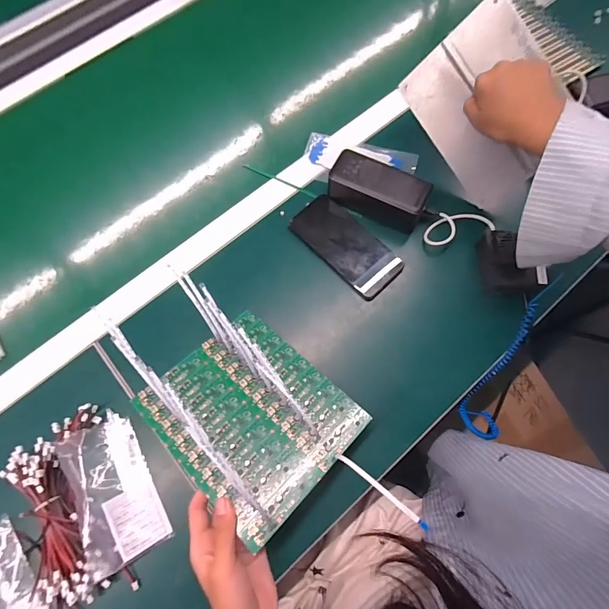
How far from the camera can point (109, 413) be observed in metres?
0.424

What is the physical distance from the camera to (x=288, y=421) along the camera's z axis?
0.374 meters

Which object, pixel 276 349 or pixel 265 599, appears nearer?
pixel 265 599

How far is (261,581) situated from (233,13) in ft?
3.482

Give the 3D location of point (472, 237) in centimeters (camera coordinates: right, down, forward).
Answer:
(21.9, -8.8, 47.1)

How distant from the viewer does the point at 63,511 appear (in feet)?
1.244

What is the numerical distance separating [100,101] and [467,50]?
0.741 m

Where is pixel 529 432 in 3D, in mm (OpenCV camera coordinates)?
(448, 256, 708)

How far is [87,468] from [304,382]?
0.845 feet

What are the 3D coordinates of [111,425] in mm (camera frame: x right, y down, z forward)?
(-227, 143, 419)

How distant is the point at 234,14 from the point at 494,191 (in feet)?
2.491

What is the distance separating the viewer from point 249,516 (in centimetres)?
32.4

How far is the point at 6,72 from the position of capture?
617 millimetres

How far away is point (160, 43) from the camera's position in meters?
0.806

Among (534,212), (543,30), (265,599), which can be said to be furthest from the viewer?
(543,30)

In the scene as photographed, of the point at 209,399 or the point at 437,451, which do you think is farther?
the point at 437,451

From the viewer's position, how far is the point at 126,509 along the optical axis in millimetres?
383

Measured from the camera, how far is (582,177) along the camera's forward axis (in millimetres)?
311

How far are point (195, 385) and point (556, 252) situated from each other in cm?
39.5

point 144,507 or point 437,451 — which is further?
point 437,451

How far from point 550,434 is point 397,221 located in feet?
1.826

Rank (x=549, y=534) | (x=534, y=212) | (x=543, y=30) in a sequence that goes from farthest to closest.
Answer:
(x=543, y=30) > (x=534, y=212) > (x=549, y=534)

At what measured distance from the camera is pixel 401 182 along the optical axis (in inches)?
18.06
